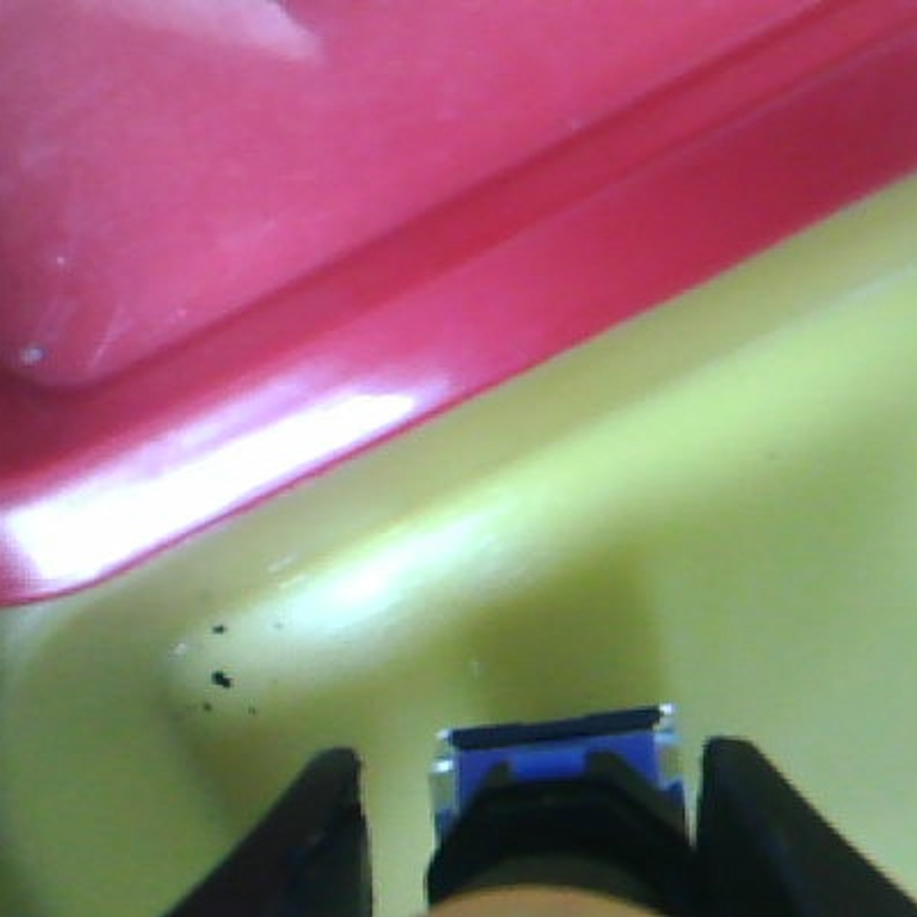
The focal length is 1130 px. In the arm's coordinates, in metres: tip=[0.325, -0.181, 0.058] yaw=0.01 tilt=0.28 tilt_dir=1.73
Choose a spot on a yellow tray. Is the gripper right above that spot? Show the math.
Yellow tray: at (906, 504)
Going straight down, the gripper lands at: (557, 835)
Gap right in the image ≈ 0.047 m
Gap up in the image ≈ 0.030 m
Image right, in the arm's axes = (cos(yaw), sin(yaw)) = (cos(0.01), sin(0.01)) = (1.000, 0.010)
Image up, in the arm's axes = (-sin(yaw), cos(yaw)) = (-0.010, 1.000)
Move = gap right * image right + gap up * image up = 0.047 * (1.000, 0.010) + 0.030 * (-0.010, 1.000) = (0.047, 0.030) m
New position = tip + move = (0.325, -0.181) + (0.047, 0.030) = (0.372, -0.151) m
Distance to move = sqrt(0.047^2 + 0.030^2) = 0.056 m
Lined up (within 0.02 m)? 0.056 >= 0.02, so no
